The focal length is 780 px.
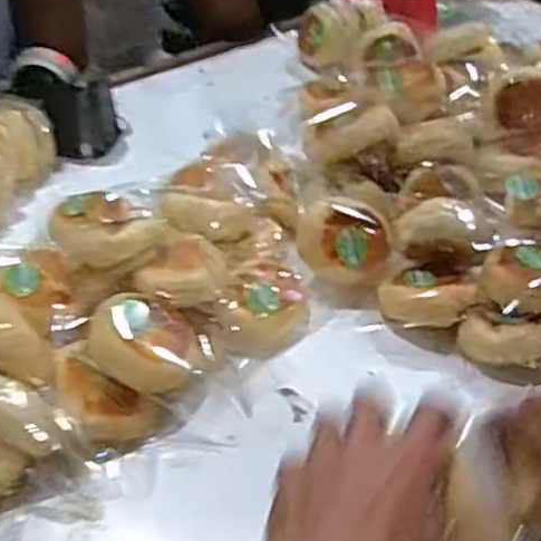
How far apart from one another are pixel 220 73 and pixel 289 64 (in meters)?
0.111

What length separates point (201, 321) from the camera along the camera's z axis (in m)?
0.734

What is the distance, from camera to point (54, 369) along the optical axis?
2.215ft

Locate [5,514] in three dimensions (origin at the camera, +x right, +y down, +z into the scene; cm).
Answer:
(-22.2, 20.4, 63.9)

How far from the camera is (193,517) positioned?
0.648 m

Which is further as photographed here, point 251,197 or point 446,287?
point 251,197

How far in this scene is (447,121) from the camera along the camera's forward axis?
35.16 inches

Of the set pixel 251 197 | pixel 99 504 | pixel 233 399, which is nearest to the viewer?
pixel 99 504

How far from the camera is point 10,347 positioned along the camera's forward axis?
66.5cm

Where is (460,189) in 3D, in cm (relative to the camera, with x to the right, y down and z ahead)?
(20.7, -8.8, 86.2)

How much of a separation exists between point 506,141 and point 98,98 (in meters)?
0.533

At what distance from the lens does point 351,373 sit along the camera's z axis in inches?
29.50

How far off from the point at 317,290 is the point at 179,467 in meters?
0.252

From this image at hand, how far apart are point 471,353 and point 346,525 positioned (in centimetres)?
41.2

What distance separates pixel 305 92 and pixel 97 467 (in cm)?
65.8

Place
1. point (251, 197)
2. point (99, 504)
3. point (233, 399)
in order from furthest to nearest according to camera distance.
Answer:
point (251, 197) > point (233, 399) > point (99, 504)

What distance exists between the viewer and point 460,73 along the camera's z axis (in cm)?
102.2

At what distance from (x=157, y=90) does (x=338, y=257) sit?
569 mm

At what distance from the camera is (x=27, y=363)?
2.192ft

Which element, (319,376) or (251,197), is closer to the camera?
(319,376)

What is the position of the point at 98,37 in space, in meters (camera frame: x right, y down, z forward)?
(-0.552, -0.743, 2.538)

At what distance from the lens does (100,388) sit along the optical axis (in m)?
0.686
